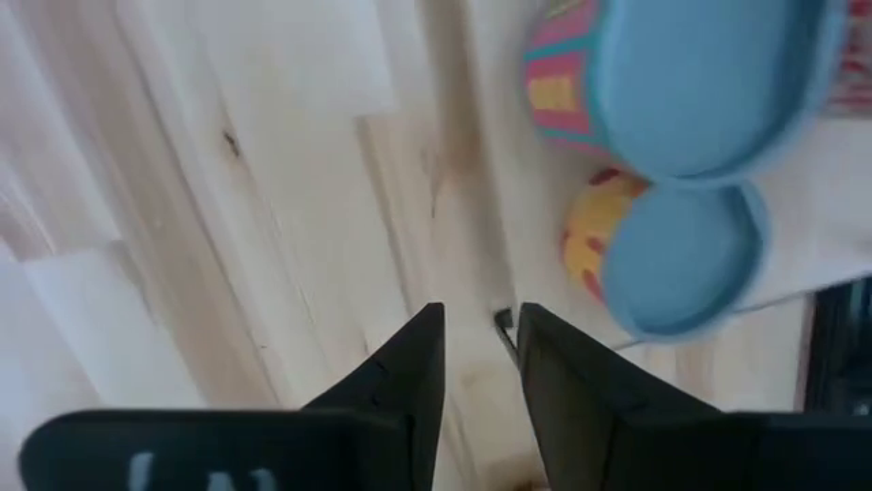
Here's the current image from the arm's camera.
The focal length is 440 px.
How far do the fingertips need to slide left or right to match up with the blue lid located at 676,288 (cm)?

Right: 9.1 cm.

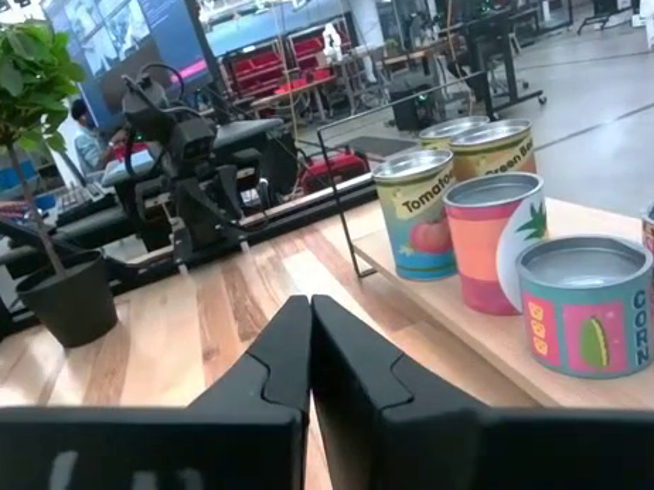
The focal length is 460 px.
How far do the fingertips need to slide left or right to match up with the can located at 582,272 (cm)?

Right: 16.6 cm.

